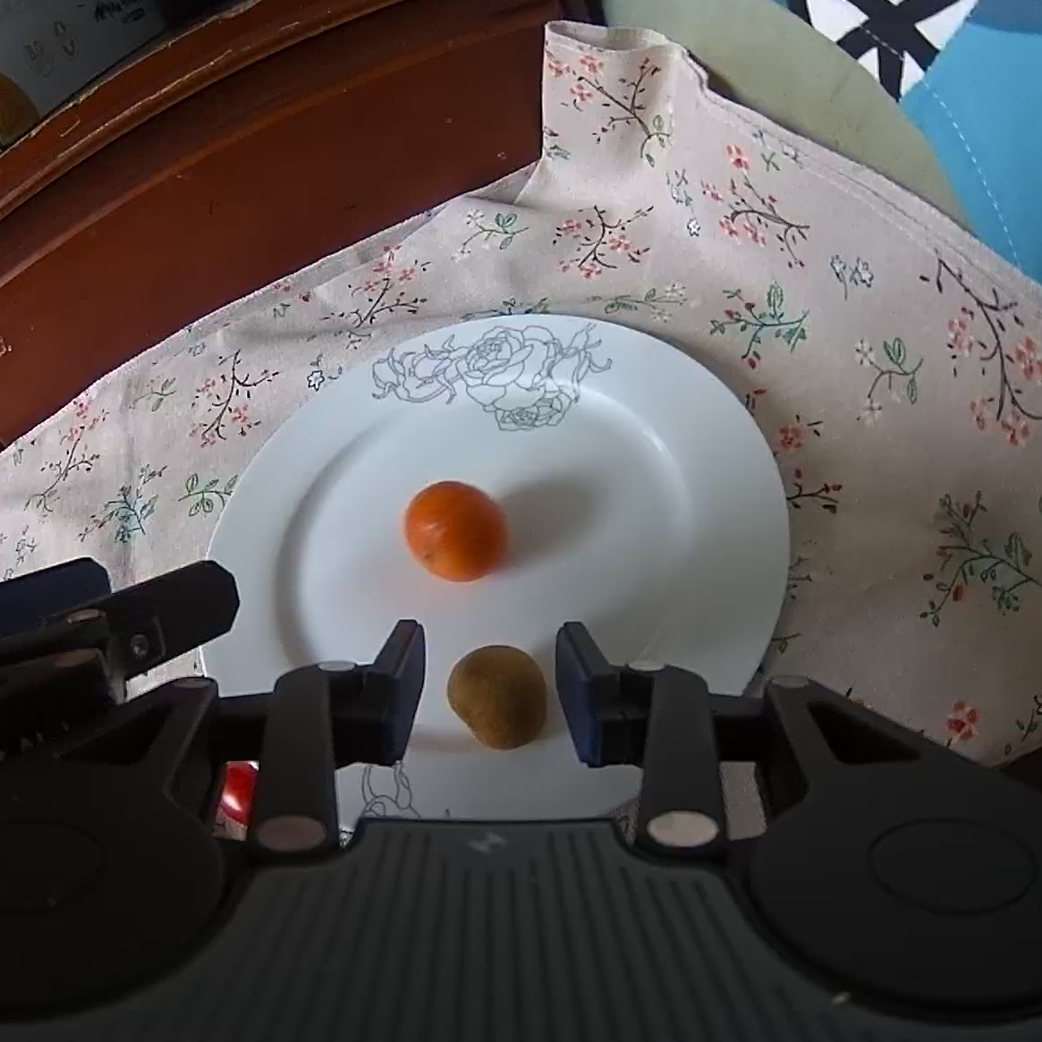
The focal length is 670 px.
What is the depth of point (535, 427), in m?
0.246
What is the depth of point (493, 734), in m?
0.166
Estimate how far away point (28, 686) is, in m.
0.074
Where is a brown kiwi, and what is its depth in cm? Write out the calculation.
Location: (497, 696)
Endpoints: (466, 725), (539, 666)
Apparent size = √((539 − 466)² + (725 − 666)²) = 94 px
Real size ≈ 2.5 cm
Distance = focal length × real size ÷ apparent size = 670 × 2.5 ÷ 94 = 17.8 cm
